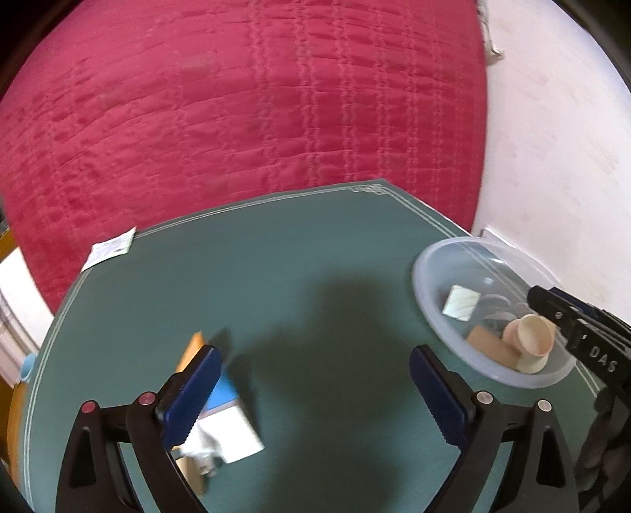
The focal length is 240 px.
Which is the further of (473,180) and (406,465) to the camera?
(473,180)

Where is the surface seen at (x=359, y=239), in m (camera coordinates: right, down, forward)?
(0.063, -0.056, 0.357)

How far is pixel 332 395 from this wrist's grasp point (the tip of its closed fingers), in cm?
8.0

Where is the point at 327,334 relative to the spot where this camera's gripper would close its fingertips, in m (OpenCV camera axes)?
(0.010, 0.020, 0.098)

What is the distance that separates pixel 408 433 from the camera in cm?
14.8

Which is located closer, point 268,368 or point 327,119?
point 268,368

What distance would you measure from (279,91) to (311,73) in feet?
0.294

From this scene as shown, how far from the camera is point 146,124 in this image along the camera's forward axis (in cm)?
36.3

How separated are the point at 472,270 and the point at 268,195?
17.37 inches

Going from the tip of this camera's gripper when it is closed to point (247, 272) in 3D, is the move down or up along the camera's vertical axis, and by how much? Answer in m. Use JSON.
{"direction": "up", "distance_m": 0.041}

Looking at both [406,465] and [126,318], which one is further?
[126,318]

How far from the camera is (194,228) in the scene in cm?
42.8

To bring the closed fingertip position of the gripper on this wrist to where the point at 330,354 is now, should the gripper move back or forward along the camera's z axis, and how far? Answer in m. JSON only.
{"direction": "forward", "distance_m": 0.080}

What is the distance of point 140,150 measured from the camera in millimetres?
391

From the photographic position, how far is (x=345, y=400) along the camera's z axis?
0.176 meters

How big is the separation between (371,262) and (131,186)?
1.831ft

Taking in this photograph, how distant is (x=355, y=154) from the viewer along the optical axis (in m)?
0.567

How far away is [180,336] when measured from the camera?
23.1 centimetres

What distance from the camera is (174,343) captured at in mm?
223

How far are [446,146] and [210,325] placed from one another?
2.600 feet

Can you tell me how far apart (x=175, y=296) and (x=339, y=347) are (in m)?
0.220

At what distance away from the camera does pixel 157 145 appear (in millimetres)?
402

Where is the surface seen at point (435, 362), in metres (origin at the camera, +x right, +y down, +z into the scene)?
(0.050, 0.036, 0.090)

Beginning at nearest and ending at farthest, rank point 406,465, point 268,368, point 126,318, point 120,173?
point 406,465 → point 268,368 → point 126,318 → point 120,173

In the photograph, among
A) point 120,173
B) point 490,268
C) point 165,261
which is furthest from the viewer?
point 120,173

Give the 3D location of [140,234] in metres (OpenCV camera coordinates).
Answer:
(-0.407, -0.097, 0.447)

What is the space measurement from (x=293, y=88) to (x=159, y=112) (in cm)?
30.7
